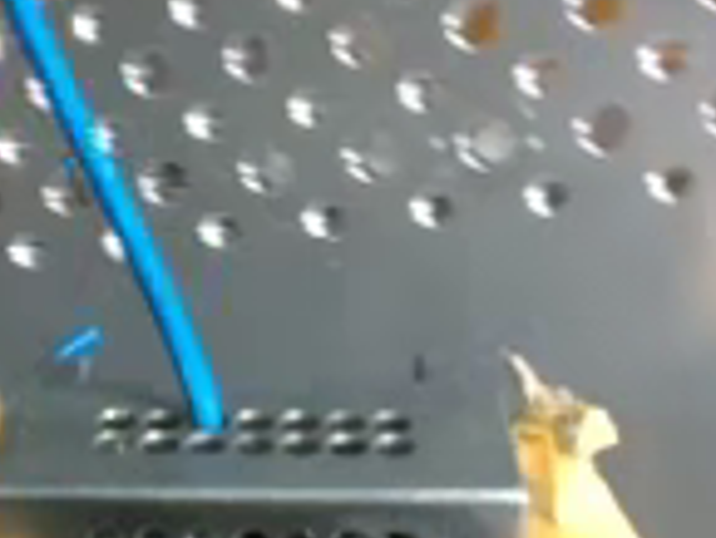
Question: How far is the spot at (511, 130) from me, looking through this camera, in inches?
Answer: 10.1

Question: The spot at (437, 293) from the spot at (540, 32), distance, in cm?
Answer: 4.8

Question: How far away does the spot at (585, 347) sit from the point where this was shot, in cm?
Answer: 25.7

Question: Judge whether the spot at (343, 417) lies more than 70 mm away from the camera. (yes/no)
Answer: yes

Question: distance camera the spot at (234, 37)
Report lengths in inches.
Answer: 10.5

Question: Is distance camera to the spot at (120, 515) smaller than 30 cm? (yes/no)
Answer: yes

